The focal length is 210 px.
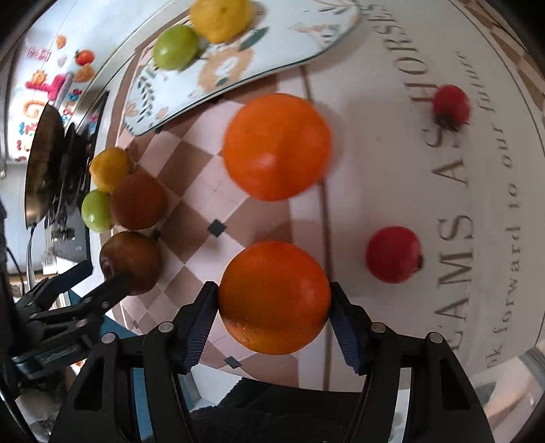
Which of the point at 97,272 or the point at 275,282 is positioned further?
the point at 97,272

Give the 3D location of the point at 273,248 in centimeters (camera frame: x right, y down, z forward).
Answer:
(0.1, 0.8, 10.2)

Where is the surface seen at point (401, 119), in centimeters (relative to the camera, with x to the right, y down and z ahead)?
(8.5, -7.3, 10.3)

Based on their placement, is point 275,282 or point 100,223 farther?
point 100,223

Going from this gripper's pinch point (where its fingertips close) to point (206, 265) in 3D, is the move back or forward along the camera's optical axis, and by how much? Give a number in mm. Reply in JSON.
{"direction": "forward", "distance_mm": 36}

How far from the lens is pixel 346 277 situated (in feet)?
0.402

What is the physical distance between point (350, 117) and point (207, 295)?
0.449ft

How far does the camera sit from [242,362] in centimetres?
15.5

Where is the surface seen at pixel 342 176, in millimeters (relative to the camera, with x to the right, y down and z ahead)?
(44, -34, 122)

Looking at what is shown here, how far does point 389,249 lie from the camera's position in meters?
0.094

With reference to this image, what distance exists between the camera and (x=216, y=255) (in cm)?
16.1

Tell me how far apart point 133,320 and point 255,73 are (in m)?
0.321

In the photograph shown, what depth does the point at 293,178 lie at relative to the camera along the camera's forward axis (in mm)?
99

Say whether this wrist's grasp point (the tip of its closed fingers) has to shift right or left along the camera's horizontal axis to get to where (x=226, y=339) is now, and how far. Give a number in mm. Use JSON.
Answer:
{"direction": "left", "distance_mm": 40}

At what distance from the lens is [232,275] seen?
3.94 inches

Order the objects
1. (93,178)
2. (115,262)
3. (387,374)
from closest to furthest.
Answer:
(387,374)
(115,262)
(93,178)

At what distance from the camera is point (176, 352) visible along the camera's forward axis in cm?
6.1

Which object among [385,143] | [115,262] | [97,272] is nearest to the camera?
[385,143]

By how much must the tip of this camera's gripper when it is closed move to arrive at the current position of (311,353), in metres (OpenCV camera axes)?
(0.028, 0.051, 0.002)

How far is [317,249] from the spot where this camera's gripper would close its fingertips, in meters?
0.038

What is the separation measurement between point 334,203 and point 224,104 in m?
0.127

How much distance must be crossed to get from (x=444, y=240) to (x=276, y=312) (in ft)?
0.355

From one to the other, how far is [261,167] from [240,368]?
0.540ft

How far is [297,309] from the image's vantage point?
0.088 m

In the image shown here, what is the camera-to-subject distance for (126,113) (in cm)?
18.3

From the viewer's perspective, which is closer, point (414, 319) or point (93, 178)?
point (414, 319)

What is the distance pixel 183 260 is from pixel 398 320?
0.578ft
